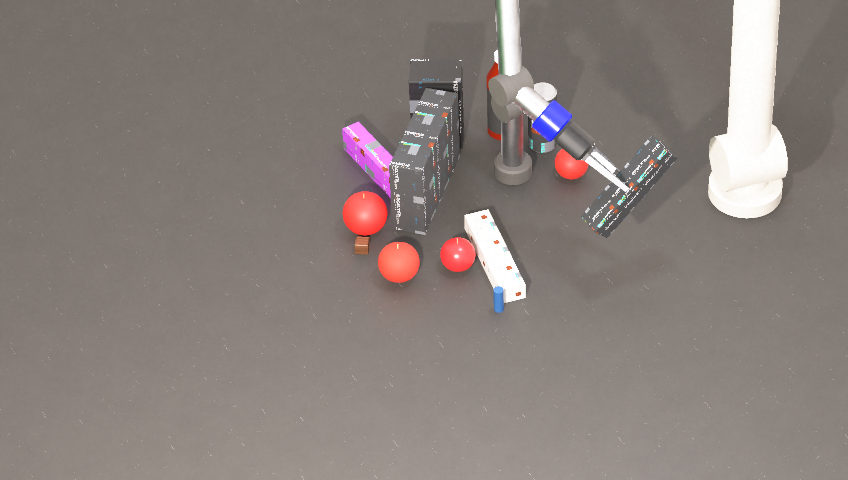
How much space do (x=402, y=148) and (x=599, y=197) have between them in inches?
15.04

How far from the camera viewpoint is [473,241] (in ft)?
13.01

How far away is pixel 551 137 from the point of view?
12.350 ft

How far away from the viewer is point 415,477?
3.60 m

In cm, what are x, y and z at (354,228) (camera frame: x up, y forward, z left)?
(2.1, 397.4, 12.5)

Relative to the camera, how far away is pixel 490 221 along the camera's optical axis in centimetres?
397.3

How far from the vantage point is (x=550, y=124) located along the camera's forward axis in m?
3.75

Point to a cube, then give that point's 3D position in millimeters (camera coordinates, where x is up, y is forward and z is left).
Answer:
[362,245], at (-10, 3958, 110)

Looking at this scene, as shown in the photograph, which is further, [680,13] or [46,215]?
[680,13]

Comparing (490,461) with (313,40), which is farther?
(313,40)

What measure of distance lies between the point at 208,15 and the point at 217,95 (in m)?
0.25

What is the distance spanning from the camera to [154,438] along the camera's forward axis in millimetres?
3676

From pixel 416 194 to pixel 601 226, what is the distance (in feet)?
1.19

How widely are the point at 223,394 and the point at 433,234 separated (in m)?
0.52

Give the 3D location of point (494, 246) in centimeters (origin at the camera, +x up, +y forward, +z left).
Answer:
(-1.2, 392.6, -12.5)

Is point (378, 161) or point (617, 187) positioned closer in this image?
point (617, 187)

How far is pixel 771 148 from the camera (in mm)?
3947

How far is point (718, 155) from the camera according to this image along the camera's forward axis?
13.043 feet
